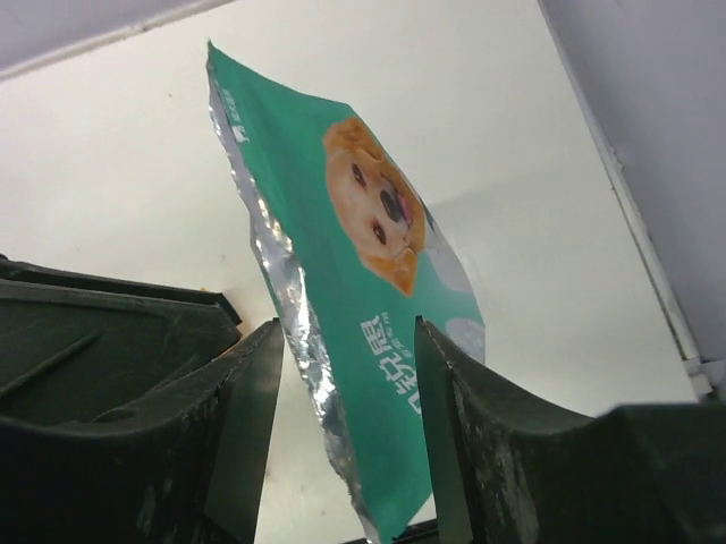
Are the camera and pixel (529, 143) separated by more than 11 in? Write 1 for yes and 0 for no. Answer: 1
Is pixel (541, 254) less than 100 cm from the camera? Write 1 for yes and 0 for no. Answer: 1
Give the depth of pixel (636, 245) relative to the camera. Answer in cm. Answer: 51 cm
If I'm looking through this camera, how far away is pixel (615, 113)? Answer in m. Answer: 0.53 m
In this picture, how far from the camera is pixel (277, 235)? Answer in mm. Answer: 174 mm
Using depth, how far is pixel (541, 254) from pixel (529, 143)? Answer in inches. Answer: 5 in
